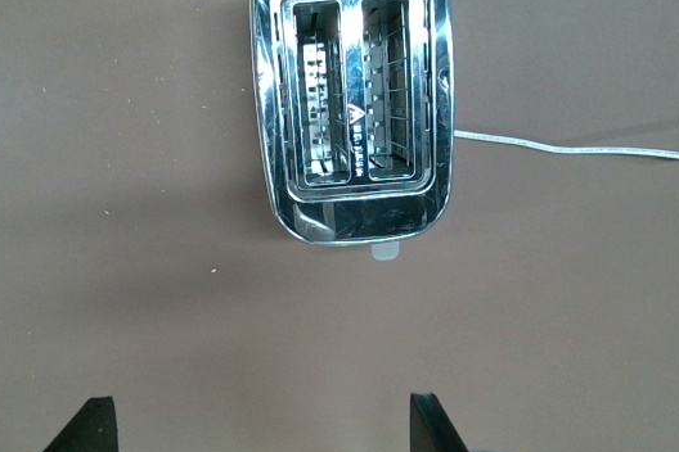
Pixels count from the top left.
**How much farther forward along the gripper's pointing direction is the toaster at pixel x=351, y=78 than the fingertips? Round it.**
About 0.23 metres

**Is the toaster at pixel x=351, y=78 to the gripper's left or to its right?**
Right

